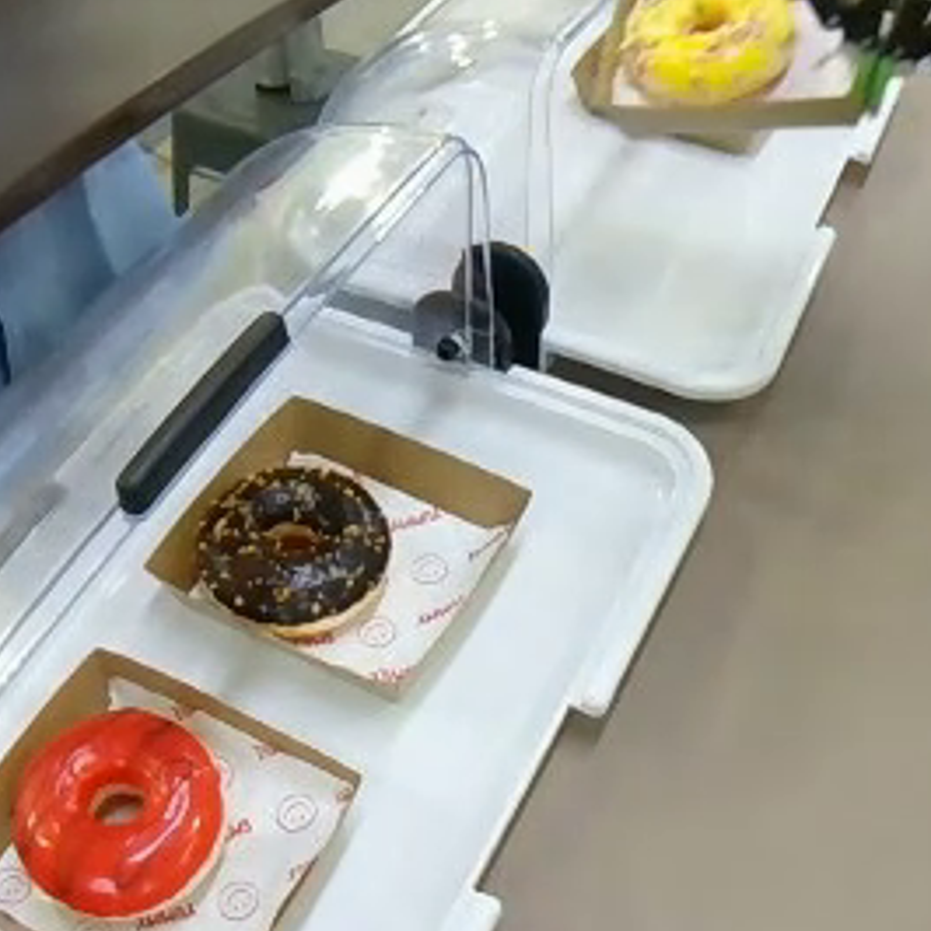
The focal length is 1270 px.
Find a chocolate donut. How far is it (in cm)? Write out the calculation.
Location: (299, 544)
Edges: (201, 553), (390, 553)
Span in pixels = 390 - 201 = 189 px
Physical span ~ 8.9 cm
Distance = focal length * physical span / span in pixels = 1270 * 8.9 / 189 = 59.8 cm
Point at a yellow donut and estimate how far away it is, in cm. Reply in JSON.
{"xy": [712, 36], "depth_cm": 61.6}
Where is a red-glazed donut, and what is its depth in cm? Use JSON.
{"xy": [120, 806], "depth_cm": 50.9}
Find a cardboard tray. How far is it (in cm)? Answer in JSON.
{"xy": [306, 425], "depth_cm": 63.8}
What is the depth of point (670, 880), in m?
0.532
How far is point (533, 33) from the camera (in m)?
0.604
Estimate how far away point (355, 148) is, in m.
0.531
